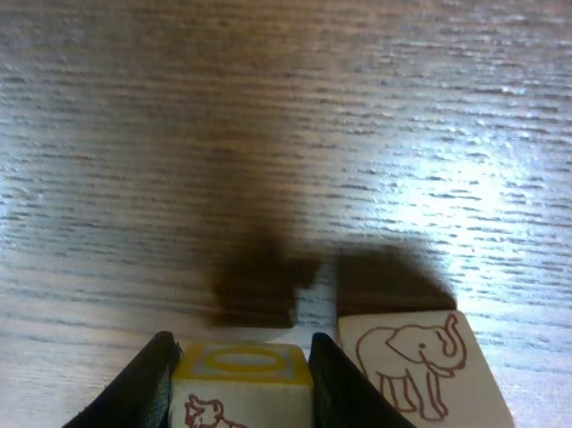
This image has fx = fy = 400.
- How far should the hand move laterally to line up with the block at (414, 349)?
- Should be 4.0 cm to the right.
